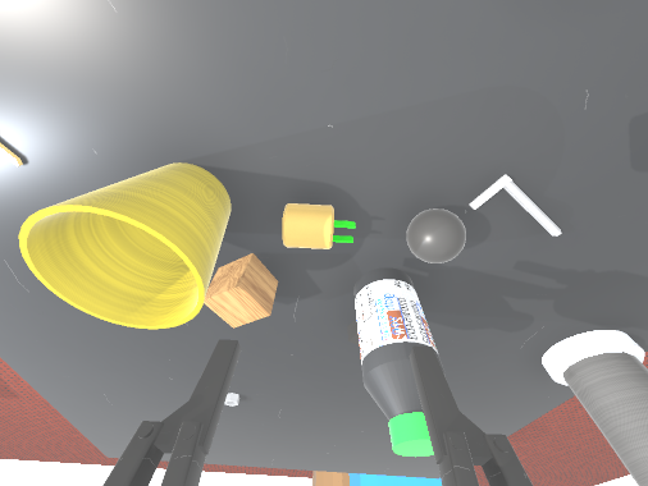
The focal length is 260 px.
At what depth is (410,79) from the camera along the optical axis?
5.82 inches

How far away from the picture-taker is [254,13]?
132mm

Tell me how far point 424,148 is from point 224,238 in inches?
6.58

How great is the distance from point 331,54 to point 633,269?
0.31 meters

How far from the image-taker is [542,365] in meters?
0.33

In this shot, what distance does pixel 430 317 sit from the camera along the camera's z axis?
27.3cm

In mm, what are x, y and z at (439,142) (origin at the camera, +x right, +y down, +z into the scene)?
(76, -65, 168)

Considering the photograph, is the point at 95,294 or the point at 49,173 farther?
the point at 49,173

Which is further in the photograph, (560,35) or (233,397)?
(233,397)

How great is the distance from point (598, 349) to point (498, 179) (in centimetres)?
24.6

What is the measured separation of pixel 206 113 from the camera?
6.31 inches

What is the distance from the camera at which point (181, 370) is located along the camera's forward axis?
347 mm

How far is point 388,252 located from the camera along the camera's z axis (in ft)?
0.73

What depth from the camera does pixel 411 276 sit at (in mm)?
239

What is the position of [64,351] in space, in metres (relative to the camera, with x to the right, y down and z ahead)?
(-0.323, 0.135, 0.324)

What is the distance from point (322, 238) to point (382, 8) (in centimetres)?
12.9

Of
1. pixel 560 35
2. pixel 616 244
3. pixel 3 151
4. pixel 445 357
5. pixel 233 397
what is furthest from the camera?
pixel 233 397
